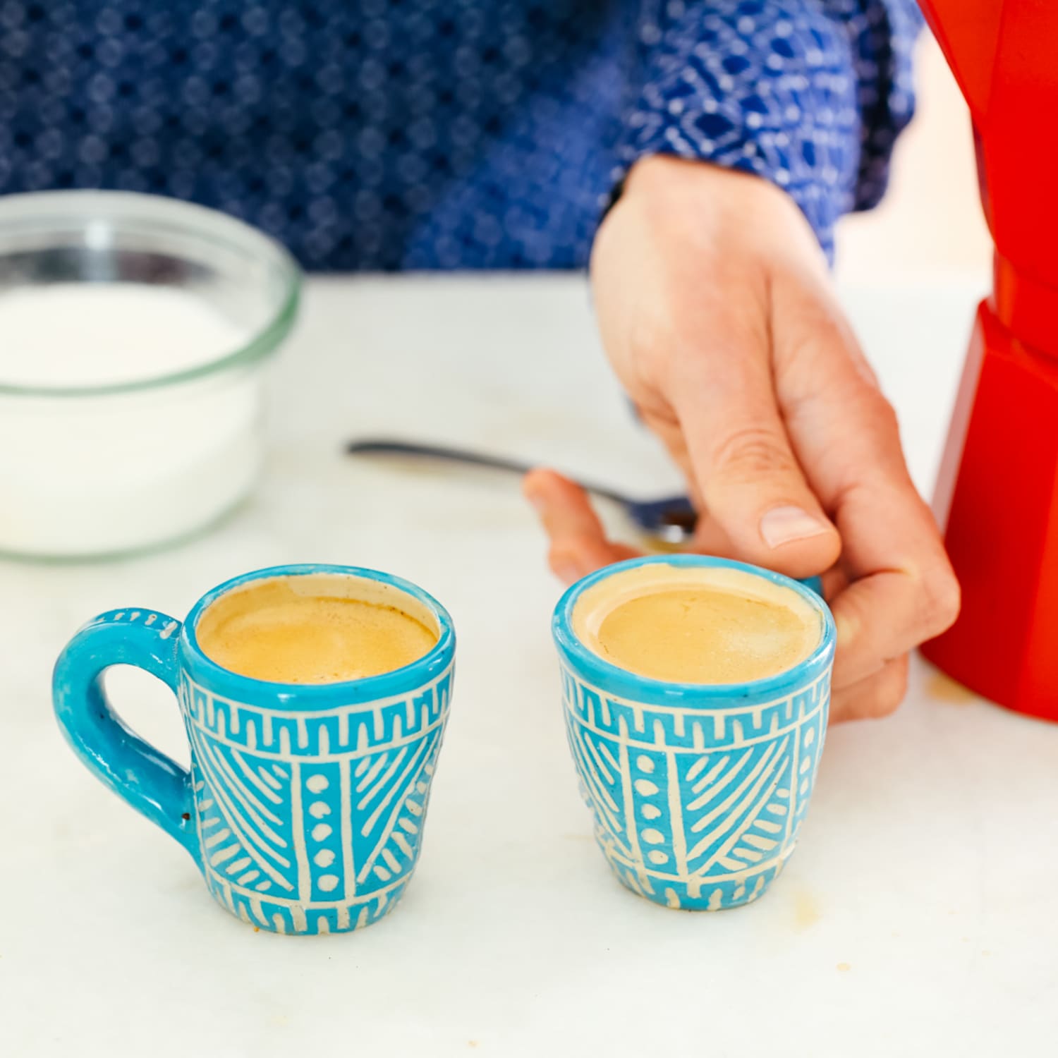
[INFO] depth to the espresso cup with handle at x=275, y=759: 0.420 m
[INFO] depth to the second blue espresso cup at x=692, y=745: 0.424 m
[INFO] depth to the spot at x=1018, y=300: 0.494 m
[INFO] depth to the metal spoon: 0.593 m
[INFO] depth to the spot at x=84, y=250: 0.632 m
[INFO] depth to the spot at x=124, y=523: 0.564 m
[INFO] true distance the spot at x=1018, y=300 to the second blue espresso cup at x=692, y=745: 0.142 m
[INFO] the espresso cup with handle at x=275, y=759 to the metal spoon at x=641, y=511 straight line: 0.197 m
